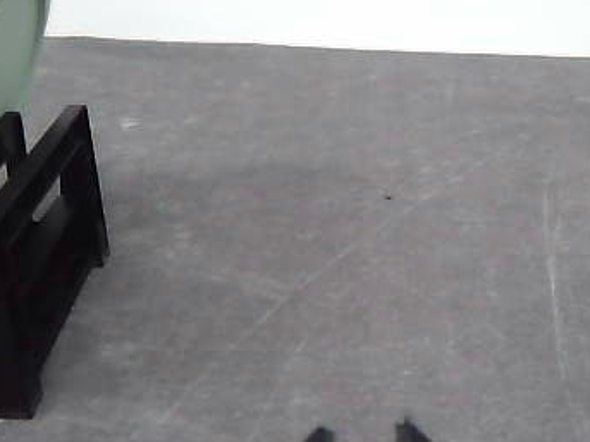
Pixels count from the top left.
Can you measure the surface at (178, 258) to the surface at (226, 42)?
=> about 36.8 cm
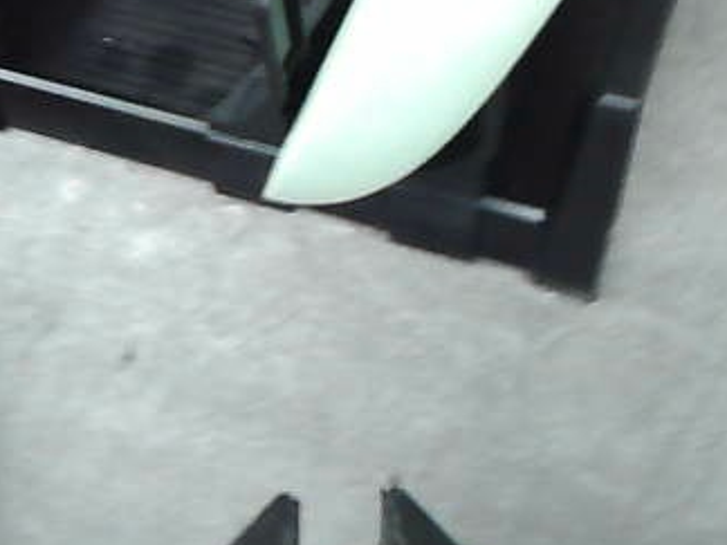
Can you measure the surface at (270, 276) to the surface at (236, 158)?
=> about 3.2 cm
